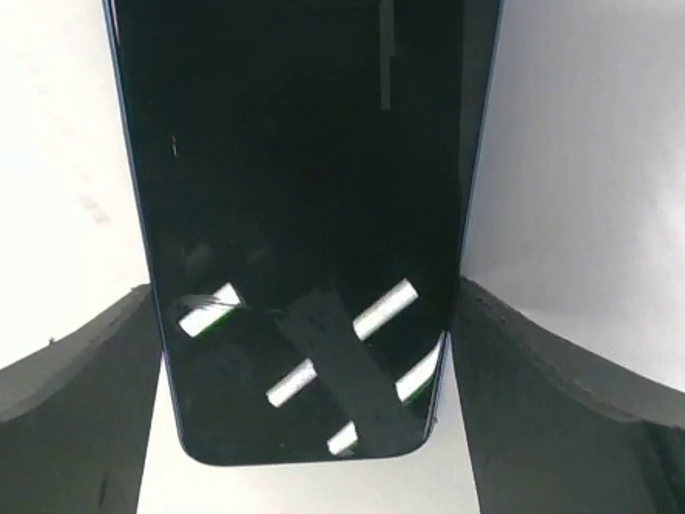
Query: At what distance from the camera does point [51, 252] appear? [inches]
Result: Maybe 7.8in.
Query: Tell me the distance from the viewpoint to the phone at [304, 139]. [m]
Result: About 0.119m.
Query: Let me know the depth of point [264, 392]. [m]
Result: Close to 0.156m.
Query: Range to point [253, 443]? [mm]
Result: 166mm.
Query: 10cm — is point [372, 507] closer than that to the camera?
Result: no
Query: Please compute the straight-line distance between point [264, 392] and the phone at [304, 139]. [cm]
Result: Around 7.0cm, point to point.
